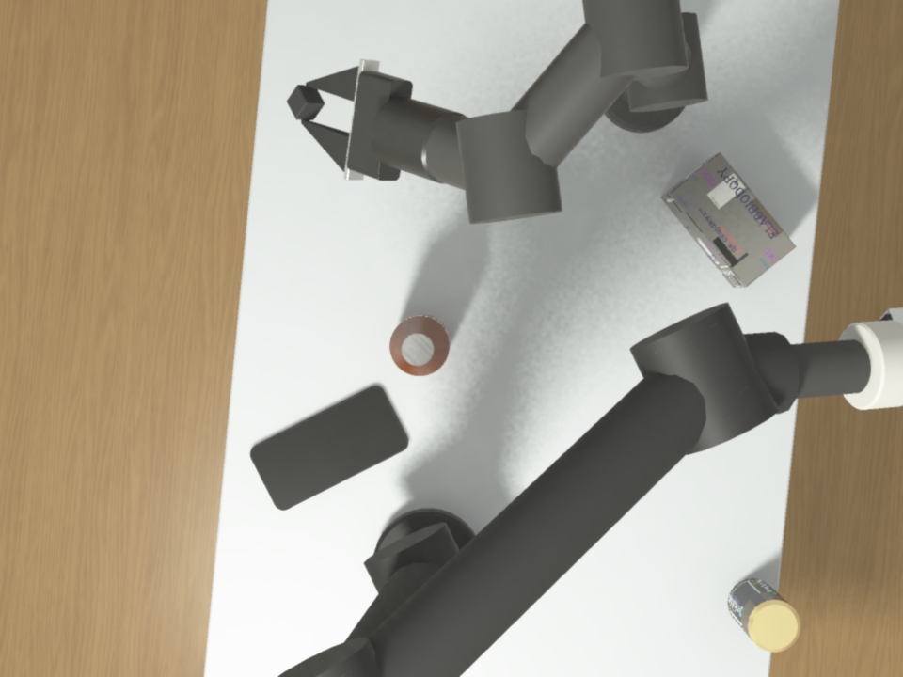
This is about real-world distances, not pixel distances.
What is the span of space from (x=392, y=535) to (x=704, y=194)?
484 millimetres

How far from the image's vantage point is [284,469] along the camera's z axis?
1810 millimetres

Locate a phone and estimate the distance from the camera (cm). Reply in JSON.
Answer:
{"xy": [329, 448], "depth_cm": 180.9}

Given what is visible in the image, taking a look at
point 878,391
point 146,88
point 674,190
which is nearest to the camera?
point 878,391

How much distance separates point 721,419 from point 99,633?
56.20 inches

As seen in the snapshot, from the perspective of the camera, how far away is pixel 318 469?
181.0 cm

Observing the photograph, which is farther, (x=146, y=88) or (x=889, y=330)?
(x=146, y=88)

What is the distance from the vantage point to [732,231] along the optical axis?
68.03 inches

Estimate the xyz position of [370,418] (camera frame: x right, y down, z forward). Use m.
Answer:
(-0.087, 0.086, 1.808)

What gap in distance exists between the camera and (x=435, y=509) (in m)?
1.81

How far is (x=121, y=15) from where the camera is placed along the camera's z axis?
2493 mm

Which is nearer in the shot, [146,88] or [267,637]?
[267,637]

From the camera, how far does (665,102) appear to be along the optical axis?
1.58 m

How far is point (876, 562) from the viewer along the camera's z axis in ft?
8.26

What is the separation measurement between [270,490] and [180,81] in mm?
900

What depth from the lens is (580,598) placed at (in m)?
1.82

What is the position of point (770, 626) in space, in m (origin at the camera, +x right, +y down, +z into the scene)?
(0.321, 0.289, 1.688)

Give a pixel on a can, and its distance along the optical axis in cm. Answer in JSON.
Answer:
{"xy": [764, 615], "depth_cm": 168.8}

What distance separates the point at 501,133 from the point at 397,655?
0.41 m
